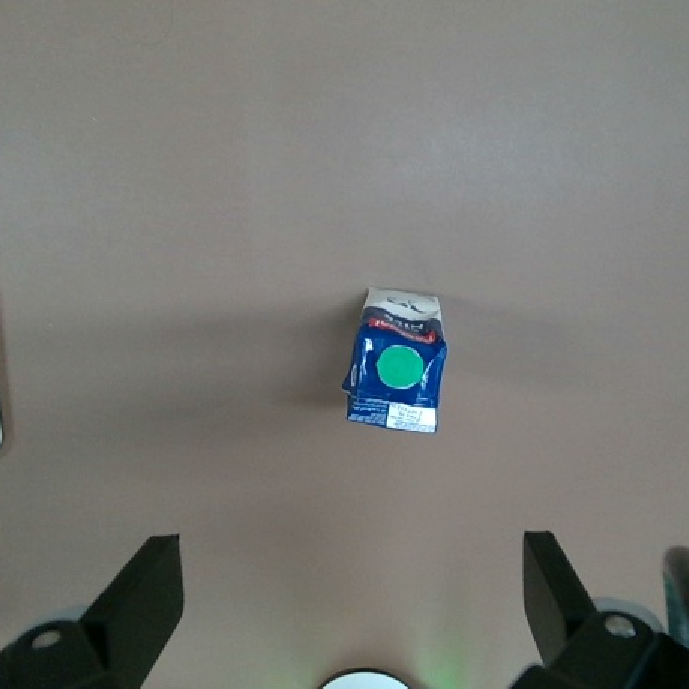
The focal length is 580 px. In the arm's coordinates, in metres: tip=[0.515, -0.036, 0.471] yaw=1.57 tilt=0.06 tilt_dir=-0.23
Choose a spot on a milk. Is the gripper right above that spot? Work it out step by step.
Milk: pixel (395, 362)
Where the gripper would land: (377, 346)
Gap right in the image ~ 0.013 m
Gap up in the image ~ -0.010 m
Image right, in the arm's axes = (cos(yaw), sin(yaw)) = (cos(1.57), sin(1.57)) = (0.001, 1.000)
Image up, in the arm's axes = (-sin(yaw), cos(yaw)) = (-1.000, 0.001)
Move = gap right * image right + gap up * image up = 0.013 * (0.001, 1.000) + (-0.010) * (-1.000, 0.001) = (0.010, 0.013) m
Goal = tip + move = (0.515, -0.036) + (0.010, 0.013) = (0.525, -0.023) m
Distance to move = sqrt(0.010**2 + 0.013**2) = 0.016 m
Lined up (within 0.02 m)? 0.016 < 0.02, so yes
